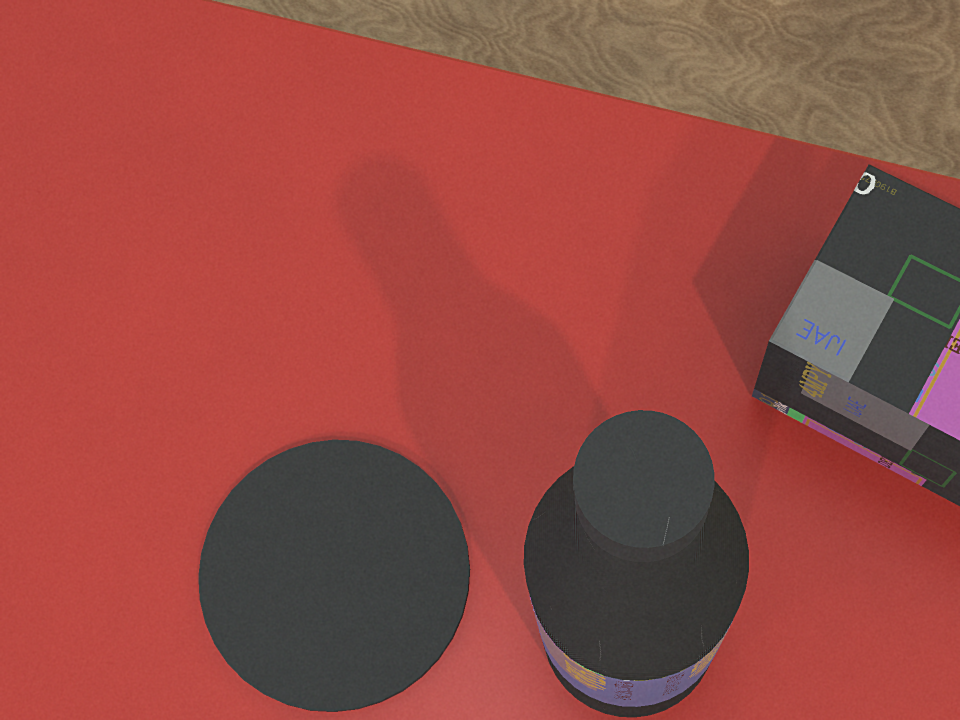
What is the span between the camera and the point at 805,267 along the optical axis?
602 mm

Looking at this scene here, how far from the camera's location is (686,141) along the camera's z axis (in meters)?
0.620

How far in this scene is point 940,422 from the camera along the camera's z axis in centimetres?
51.3

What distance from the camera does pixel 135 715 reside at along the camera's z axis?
0.571m

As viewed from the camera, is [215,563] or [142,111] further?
[142,111]

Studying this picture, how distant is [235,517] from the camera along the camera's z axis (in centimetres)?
58.6

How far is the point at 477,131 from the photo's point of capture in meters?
0.628

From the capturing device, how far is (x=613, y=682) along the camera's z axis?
46.0cm

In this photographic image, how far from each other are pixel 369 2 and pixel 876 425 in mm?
821

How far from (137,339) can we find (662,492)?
12.46 inches

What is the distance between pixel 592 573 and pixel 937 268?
0.196 m

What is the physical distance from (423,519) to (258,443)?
68mm

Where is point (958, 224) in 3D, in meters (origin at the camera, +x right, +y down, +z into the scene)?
(0.156, -0.044, 0.532)

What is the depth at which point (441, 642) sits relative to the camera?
0.567 metres

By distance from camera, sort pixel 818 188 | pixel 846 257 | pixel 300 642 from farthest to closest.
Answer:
pixel 818 188 → pixel 300 642 → pixel 846 257

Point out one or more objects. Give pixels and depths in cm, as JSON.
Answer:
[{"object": "bottle", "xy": [635, 566], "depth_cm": 36.7}]

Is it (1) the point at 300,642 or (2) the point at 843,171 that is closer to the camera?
(1) the point at 300,642

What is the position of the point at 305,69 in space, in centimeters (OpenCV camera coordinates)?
(-6.8, -11.4, 64.1)
